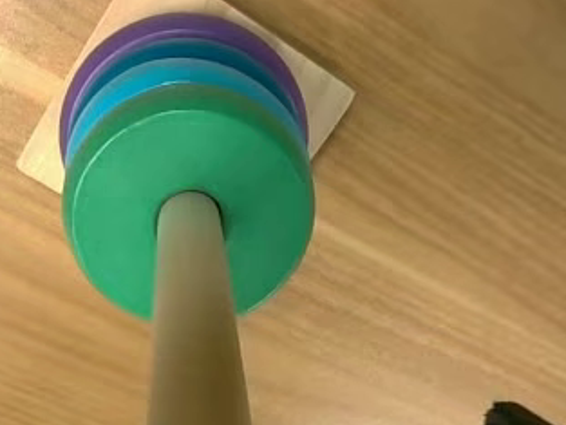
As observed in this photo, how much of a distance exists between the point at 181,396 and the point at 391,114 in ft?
0.606

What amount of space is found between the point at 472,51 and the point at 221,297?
17.2 centimetres

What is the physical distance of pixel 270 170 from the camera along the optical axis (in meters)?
0.152

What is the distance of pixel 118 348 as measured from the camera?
282 mm

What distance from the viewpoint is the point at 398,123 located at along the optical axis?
0.262m

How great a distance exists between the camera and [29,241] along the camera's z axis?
0.850 feet

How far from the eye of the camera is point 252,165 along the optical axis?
15.1 centimetres

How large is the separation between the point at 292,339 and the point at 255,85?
0.144 m

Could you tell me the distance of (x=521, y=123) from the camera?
26.9 centimetres

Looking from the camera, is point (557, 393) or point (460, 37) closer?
point (460, 37)

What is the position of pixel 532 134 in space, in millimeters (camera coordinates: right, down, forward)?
(92, -29, 271)

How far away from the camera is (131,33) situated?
0.198m

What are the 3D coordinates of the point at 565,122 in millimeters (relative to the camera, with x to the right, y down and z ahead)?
(104, -34, 271)

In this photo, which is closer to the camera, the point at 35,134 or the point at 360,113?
the point at 35,134

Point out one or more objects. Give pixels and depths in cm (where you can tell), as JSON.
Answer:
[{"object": "dark green ring", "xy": [111, 212]}, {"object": "wooden peg", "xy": [199, 418], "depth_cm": 9.0}]

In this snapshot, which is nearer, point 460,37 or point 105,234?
point 105,234

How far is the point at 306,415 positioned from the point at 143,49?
0.186m

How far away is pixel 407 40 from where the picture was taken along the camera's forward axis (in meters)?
0.251
